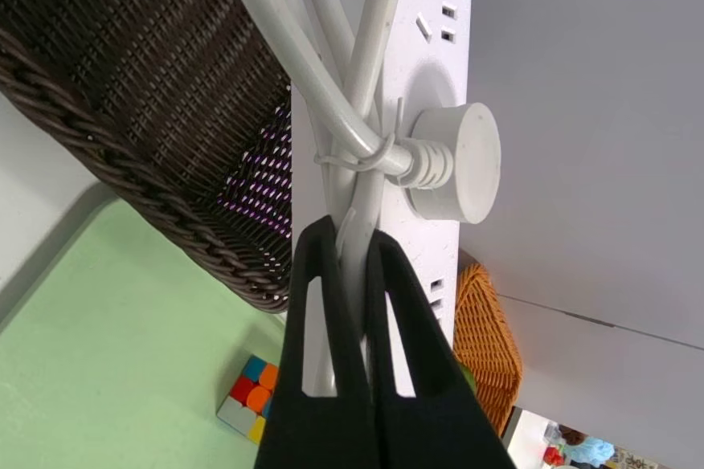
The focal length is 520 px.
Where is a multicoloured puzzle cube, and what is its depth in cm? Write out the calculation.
Location: (244, 411)
Edge pixels: (236, 430), (273, 365)
Apparent size = sqrt((273 - 236)^2 + (430 - 365)^2) = 75 px
Actual size ≈ 5.5 cm
Distance = focal length * actual size / apparent size = 520 * 5.5 / 75 = 38.1 cm
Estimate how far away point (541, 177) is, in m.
0.375
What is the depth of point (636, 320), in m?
0.459
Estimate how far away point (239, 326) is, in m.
0.408
